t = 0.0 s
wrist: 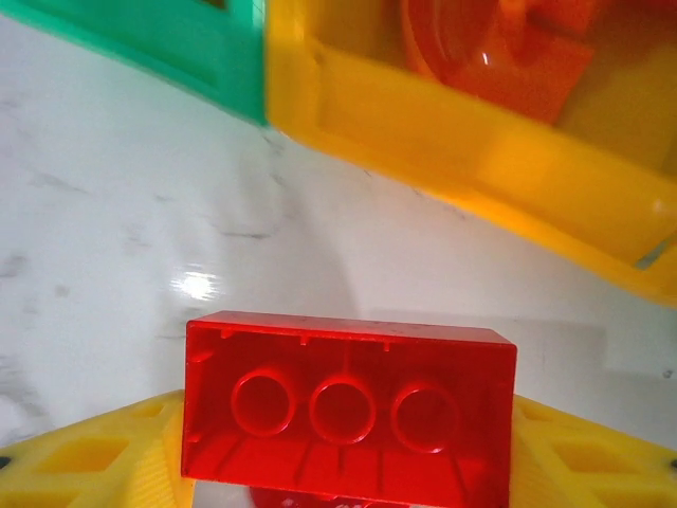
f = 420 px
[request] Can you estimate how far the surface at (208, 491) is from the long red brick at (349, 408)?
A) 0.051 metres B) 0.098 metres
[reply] B
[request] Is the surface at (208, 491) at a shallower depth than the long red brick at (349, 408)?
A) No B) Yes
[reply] A
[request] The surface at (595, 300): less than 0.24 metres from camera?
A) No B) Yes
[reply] B
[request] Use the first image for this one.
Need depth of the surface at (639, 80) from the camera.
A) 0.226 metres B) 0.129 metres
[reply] B
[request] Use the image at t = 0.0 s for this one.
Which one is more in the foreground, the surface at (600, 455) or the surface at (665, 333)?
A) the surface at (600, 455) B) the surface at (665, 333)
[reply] A
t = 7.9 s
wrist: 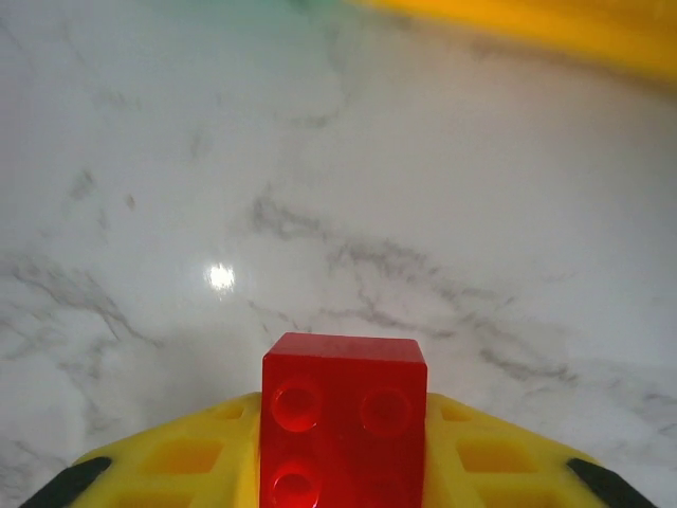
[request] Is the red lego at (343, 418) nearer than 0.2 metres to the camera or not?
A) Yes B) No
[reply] A
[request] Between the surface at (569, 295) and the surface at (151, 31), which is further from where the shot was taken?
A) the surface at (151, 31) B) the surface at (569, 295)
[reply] A
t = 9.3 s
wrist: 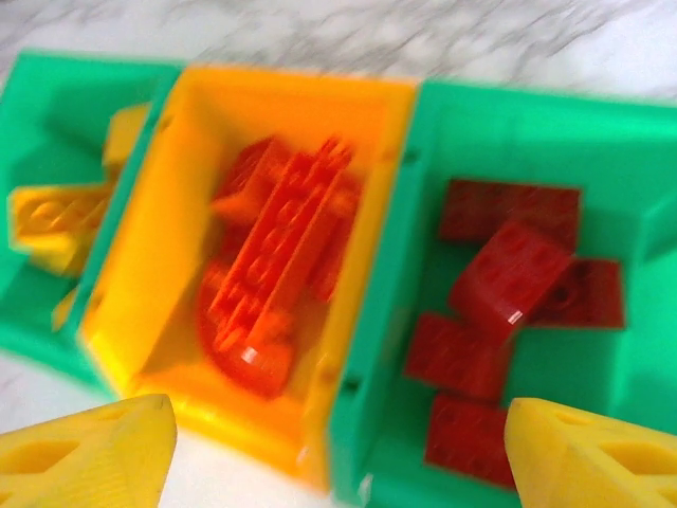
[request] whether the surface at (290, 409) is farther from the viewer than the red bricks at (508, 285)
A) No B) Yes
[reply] B
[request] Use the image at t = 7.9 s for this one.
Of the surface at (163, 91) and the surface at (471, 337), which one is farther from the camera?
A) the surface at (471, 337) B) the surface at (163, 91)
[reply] B
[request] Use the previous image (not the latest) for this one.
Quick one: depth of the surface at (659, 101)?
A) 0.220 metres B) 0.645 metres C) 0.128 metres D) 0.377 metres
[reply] C
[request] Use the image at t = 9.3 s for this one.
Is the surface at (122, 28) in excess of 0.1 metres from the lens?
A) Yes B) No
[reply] A
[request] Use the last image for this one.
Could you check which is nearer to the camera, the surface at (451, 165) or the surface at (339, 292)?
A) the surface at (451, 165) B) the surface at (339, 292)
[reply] B
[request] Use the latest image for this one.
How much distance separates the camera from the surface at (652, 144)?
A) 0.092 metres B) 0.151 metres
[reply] B
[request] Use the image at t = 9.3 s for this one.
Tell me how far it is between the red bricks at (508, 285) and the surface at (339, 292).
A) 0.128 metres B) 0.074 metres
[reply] B
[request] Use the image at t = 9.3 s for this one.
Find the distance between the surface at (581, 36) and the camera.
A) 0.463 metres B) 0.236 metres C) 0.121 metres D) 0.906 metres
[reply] B
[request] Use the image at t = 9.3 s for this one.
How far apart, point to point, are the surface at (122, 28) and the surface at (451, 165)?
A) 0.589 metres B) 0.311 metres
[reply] B
